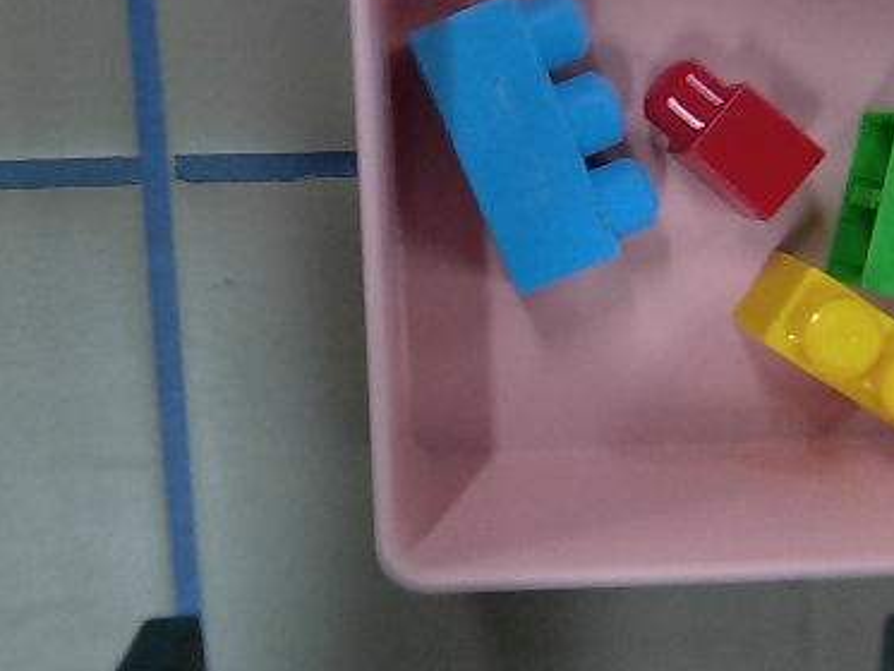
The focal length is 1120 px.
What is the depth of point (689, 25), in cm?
39.1
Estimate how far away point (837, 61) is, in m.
0.40
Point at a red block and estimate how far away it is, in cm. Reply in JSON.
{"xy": [727, 133], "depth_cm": 36.5}
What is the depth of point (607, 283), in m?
0.41
